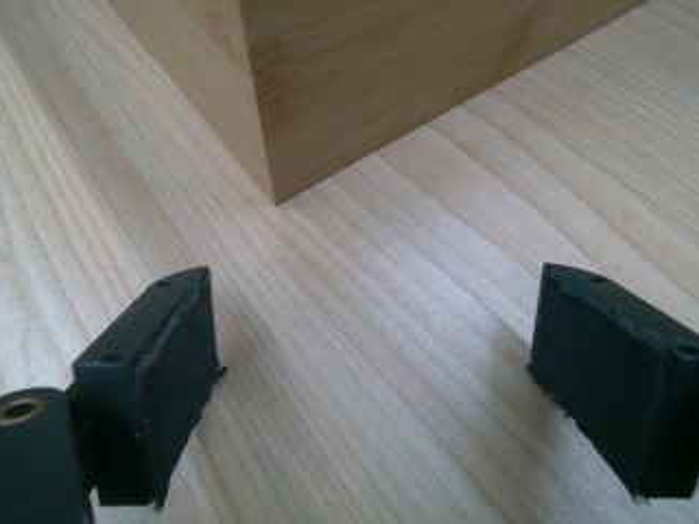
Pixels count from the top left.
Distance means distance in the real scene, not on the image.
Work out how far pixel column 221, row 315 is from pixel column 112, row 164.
Going straight from pixel column 221, row 315 to pixel column 112, row 164 covers 0.058 metres.
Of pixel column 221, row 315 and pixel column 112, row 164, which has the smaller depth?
Between pixel column 221, row 315 and pixel column 112, row 164, the one more in the foreground is pixel column 221, row 315.
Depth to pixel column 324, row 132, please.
Looking through the camera, pixel column 324, row 132 is about 0.114 metres away.
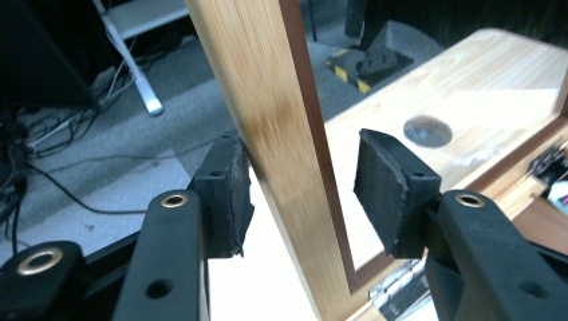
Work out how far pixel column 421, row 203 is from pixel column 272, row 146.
Going straight from pixel column 421, row 203 to pixel column 272, row 146 covers 0.044 metres.
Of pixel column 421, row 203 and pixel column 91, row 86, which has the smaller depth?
Between pixel column 421, row 203 and pixel column 91, row 86, the one more in the foreground is pixel column 421, row 203.
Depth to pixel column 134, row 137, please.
Looking through the camera, pixel column 134, row 137 is about 1.381 metres away.
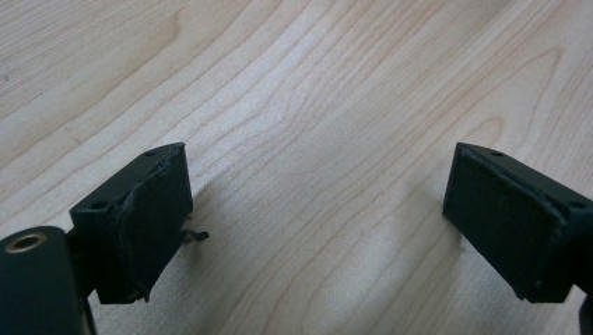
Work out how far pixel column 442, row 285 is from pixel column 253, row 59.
Going straight from pixel column 442, row 285 to pixel column 253, row 59 covers 0.106 metres.
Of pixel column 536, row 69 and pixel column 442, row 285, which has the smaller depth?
Between pixel column 536, row 69 and pixel column 442, row 285, the one more in the foreground is pixel column 442, row 285.
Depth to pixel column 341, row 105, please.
Looking through the camera, pixel column 341, row 105 is about 0.115 metres away.
